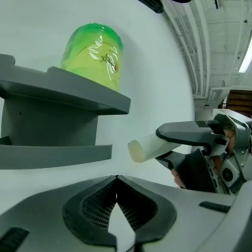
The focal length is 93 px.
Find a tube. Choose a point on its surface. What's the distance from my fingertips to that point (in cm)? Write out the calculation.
Where the fingertips would meet: pixel (123, 171), depth: about 11.0 cm
Tube: pixel (143, 149), depth: about 12.0 cm
Forward = object depth - fingertip depth = 12.0 - 11.0 = 1.0 cm
Right of the fingertips: about 2.7 cm
Down from the fingertips: about -2.5 cm
Distance = sqrt(forward^2 + right^2 + down^2) = sqrt(1.0^2 + 2.7^2 + (-2.5)^2) = 3.8 cm
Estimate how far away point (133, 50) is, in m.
0.259
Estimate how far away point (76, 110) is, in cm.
16.3
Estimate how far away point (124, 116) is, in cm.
25.3
